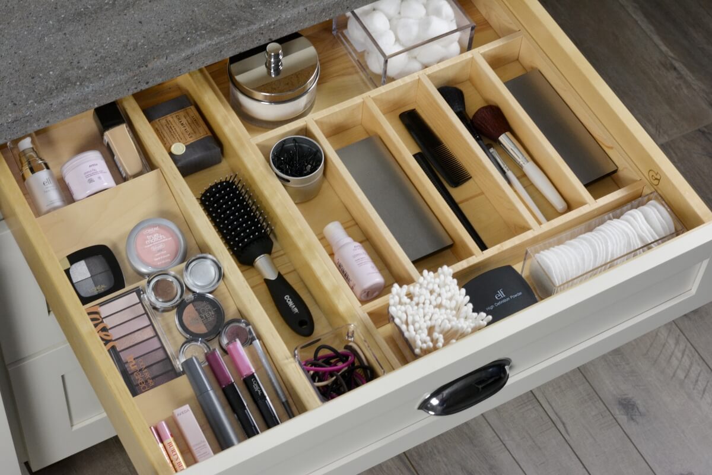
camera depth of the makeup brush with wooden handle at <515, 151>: 1.7 metres
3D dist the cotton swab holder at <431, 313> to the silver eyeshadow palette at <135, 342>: 0.4 metres
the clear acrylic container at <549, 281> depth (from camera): 1.6 metres
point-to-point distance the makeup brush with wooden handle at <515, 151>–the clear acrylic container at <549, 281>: 0.2 metres
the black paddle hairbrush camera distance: 1.6 metres
